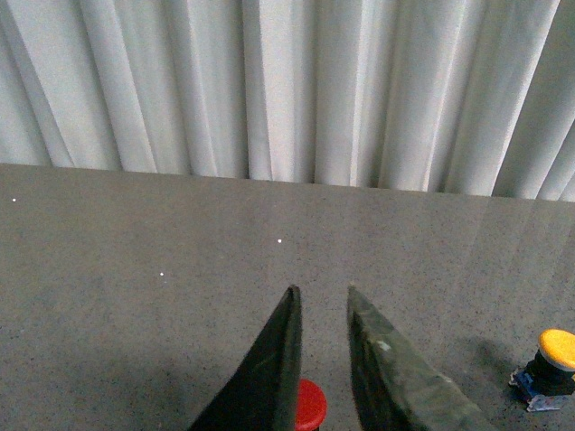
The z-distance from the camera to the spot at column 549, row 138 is 60.4 cm.
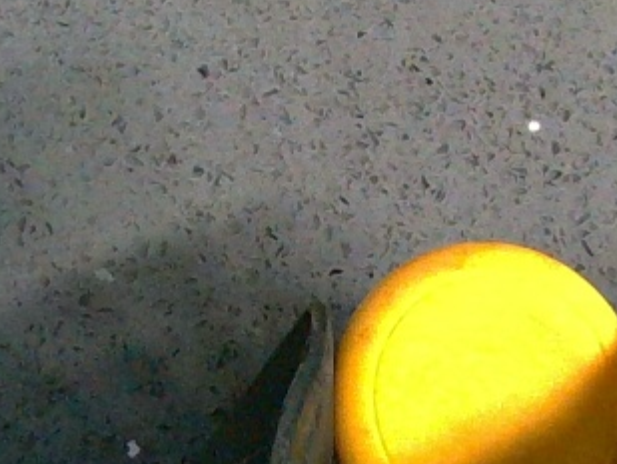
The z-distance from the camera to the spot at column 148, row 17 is 21.4 cm.
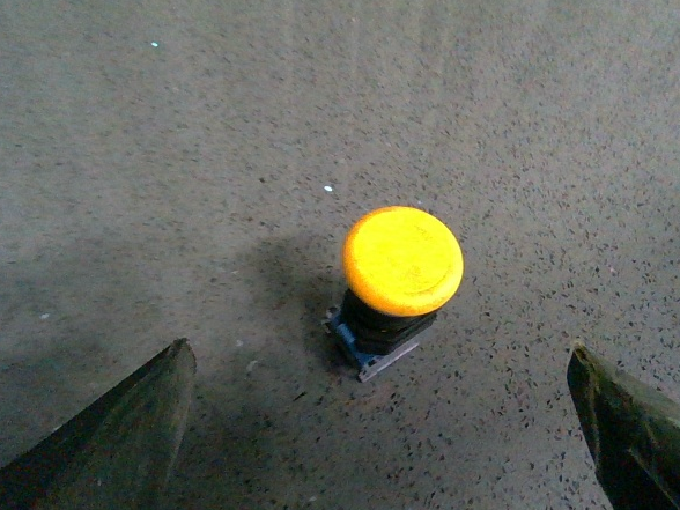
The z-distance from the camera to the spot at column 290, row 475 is 16.7 cm.
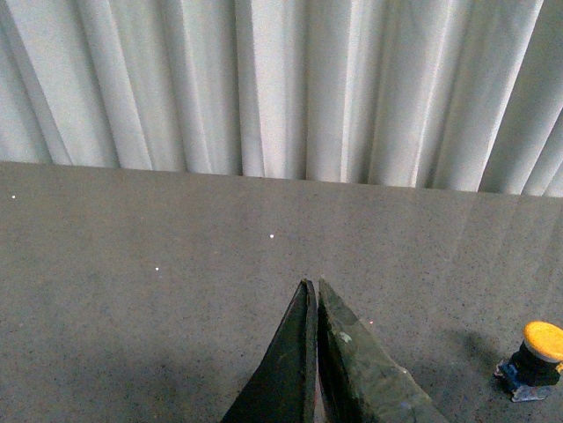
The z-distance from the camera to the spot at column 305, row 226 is 57.1 cm.
